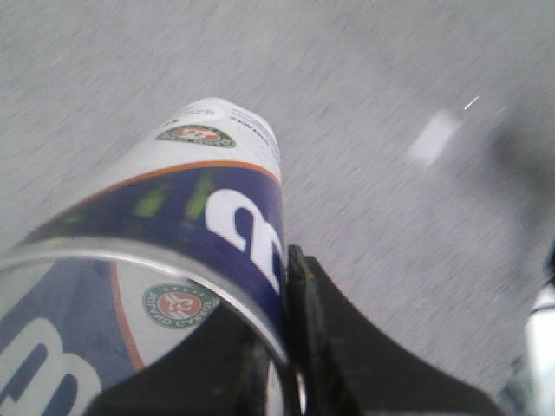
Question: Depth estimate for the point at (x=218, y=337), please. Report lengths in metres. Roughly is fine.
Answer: 0.08 m

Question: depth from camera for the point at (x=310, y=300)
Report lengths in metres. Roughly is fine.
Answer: 0.09 m

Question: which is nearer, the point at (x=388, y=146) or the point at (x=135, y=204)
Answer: The point at (x=135, y=204)

